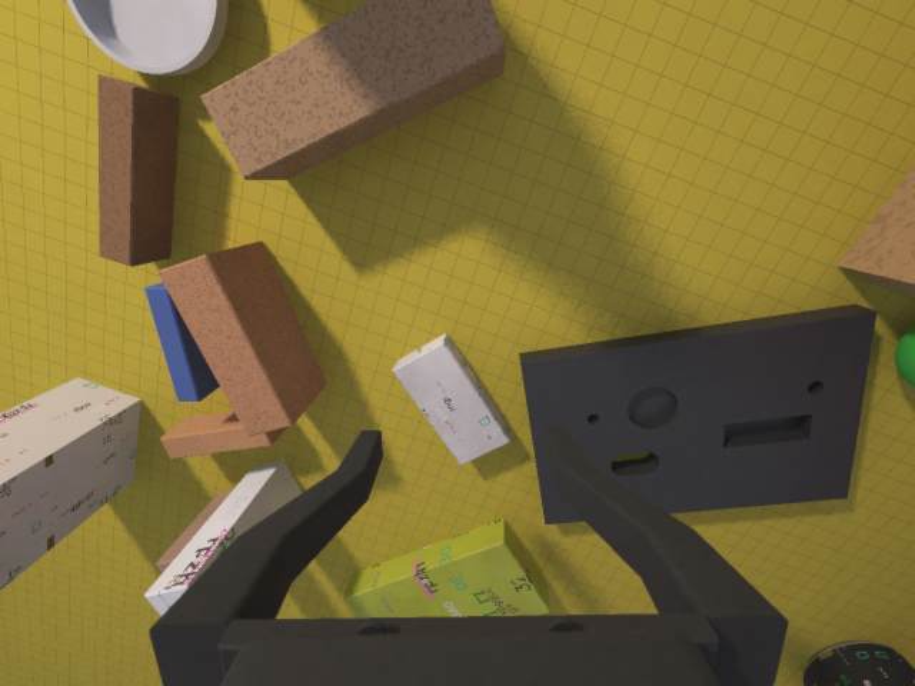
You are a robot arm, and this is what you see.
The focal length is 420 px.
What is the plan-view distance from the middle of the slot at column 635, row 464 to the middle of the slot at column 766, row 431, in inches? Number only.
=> 2.7
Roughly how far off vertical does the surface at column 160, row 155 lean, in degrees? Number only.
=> 0
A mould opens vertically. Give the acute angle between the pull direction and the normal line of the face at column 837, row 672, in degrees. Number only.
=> 90
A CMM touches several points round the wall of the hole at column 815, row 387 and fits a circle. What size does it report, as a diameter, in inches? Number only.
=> 0.3
